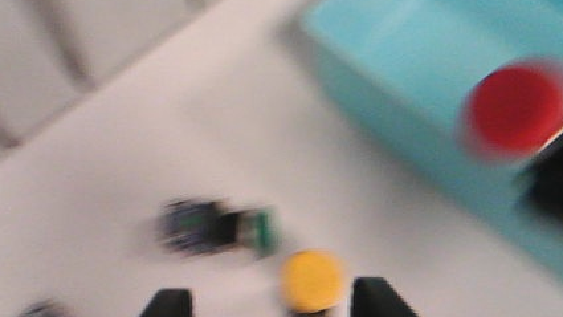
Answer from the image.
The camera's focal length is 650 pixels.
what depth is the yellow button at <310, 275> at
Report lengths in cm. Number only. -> 40
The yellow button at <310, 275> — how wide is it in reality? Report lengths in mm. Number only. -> 36
